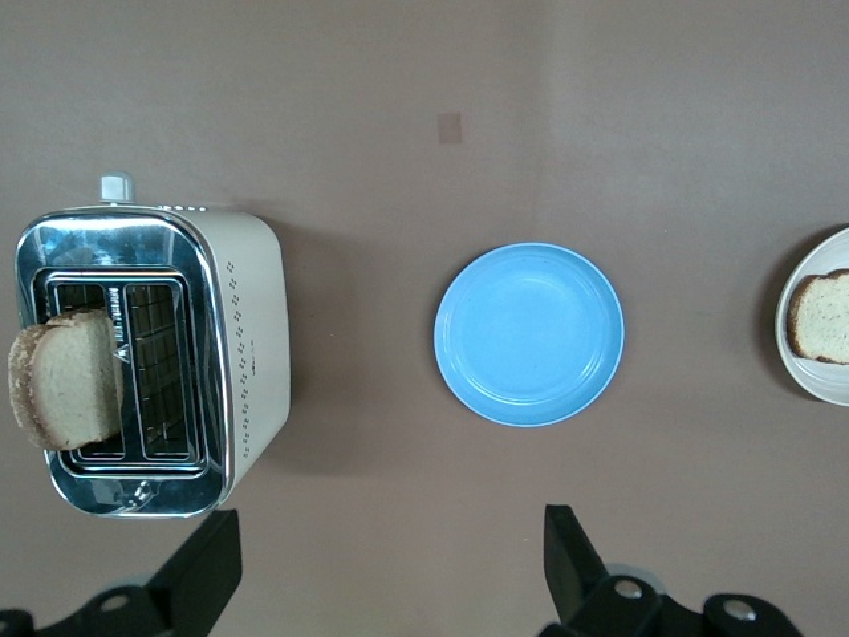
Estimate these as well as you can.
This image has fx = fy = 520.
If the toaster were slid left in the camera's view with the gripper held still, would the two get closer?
no
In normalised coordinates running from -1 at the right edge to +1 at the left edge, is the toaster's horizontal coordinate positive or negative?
positive
